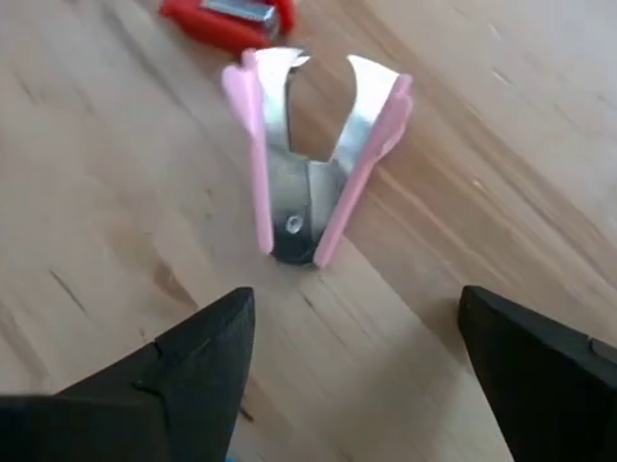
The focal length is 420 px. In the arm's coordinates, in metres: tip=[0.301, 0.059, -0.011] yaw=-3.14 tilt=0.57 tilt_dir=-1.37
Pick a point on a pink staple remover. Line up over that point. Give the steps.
Pink staple remover: pixel (311, 167)
Spot straight below the gripper: (365, 305)
Offset right in the image ≈ -0.014 m
Offset up in the image ≈ 0.037 m
Image right, in the arm's axes = (cos(yaw), sin(yaw)) = (cos(-3.14), sin(-3.14)) = (-1.000, -0.002)
Image up, in the arm's axes = (-sin(yaw), cos(yaw)) = (0.002, -1.000)
Move = offset right * image right + offset up * image up = -0.014 * (-1.000, -0.002) + 0.037 * (0.002, -1.000) = (0.014, -0.037) m
Target = tip + move = (0.301, 0.059) + (0.014, -0.037) = (0.315, 0.022) m
Length of the move = sqrt(0.014^2 + (-0.037)^2) = 0.040 m
Lined up already (within 0.02 m)? 0.040 >= 0.02, so no
